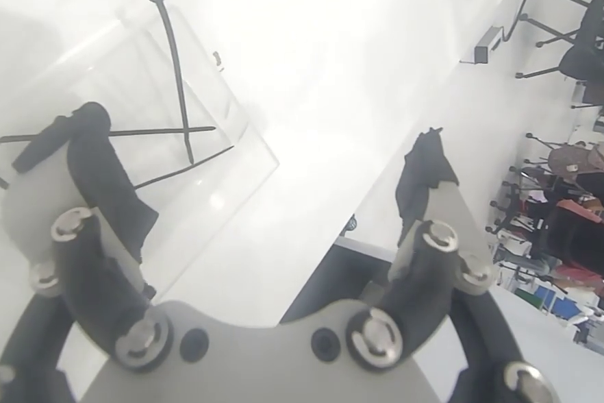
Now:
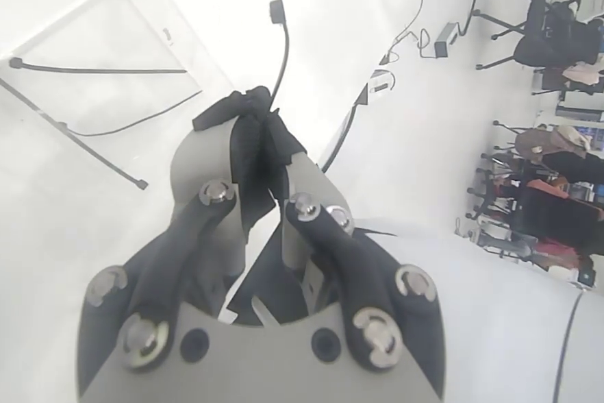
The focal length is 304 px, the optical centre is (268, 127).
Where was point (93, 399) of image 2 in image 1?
on the gripper
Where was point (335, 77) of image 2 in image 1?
[393, 106]
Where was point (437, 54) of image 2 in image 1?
[476, 59]
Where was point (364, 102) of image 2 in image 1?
hidden
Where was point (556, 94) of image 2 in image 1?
[597, 109]
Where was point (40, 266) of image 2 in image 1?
hidden
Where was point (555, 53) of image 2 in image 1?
out of view
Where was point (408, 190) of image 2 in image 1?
hidden
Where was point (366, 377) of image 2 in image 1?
on the gripper
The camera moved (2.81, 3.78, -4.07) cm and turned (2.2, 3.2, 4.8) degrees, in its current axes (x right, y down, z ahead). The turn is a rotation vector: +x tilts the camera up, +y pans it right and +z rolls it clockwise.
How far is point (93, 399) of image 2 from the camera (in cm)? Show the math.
Same point in image 1: it moves with the camera, so can't triangulate
Depth by eye: about 5.3 cm
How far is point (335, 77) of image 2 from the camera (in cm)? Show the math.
Same point in image 1: (393, 106)
Lens distortion: small
Without the rotation = (393, 106) rotated by (-2.2, -3.2, -4.8) degrees = (372, 109)
Disparity in x = 372 - 335 = 37 px
Pixels from centre = 372 - 268 = 104 px
Depth = (focal length * move right - pixels from centre * move ahead) / disparity = (304 * 2.81 - 104 * (-4.07)) / 37 = (854.24 - (-423.28)) / 37 = 1277.52 / 37 = 34.5 cm
